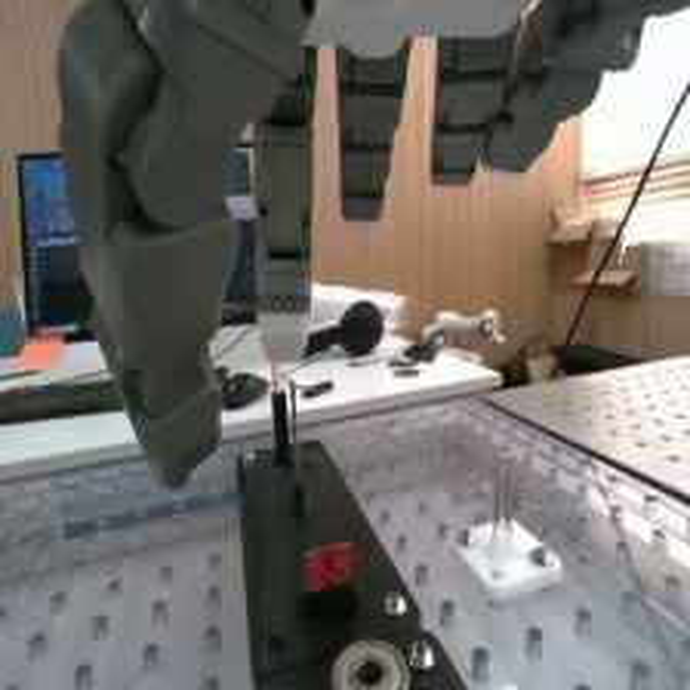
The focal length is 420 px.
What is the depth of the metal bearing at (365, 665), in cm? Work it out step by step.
Physical size ≈ 2.2 cm
Edges: (334, 665), (405, 665)
Apparent size = 405 − 334 = 71 px
Distance from the camera = focal length × physical size ÷ apparent size = 420 × 2.2 ÷ 71 = 13.0 cm
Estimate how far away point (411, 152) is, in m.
2.663
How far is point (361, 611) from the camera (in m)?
0.175
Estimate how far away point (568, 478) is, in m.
0.276
